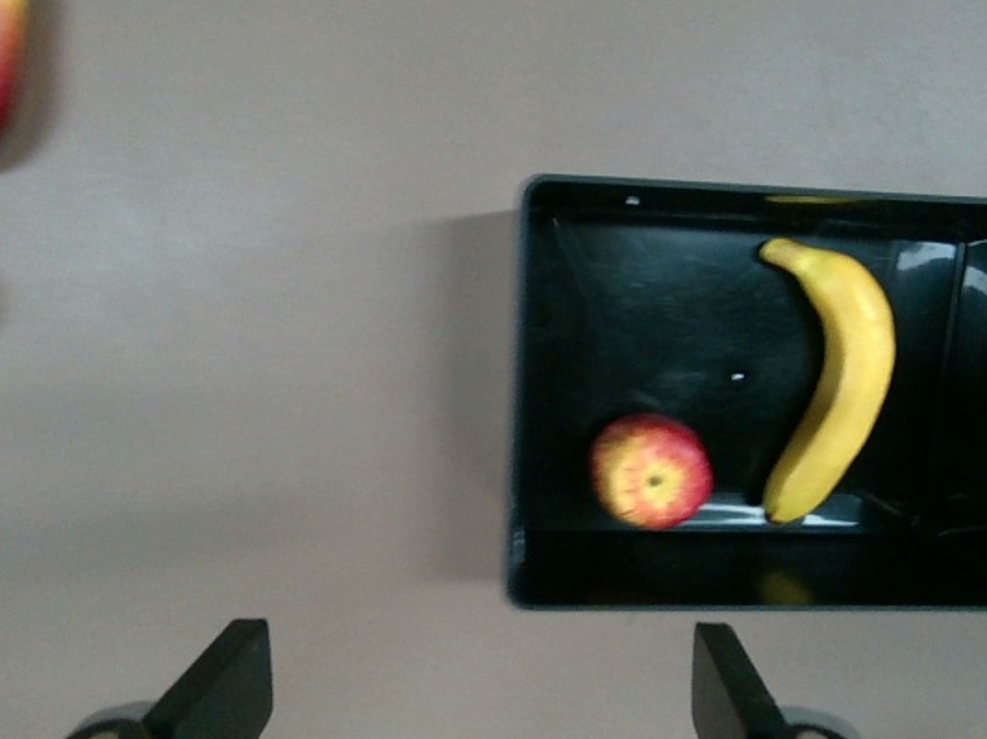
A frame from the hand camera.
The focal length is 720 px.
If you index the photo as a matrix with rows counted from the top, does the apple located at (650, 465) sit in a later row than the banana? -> yes
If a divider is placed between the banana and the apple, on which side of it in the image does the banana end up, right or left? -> right
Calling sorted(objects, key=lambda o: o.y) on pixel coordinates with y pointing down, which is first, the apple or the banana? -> the banana
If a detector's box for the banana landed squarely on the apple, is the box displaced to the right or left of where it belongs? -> left
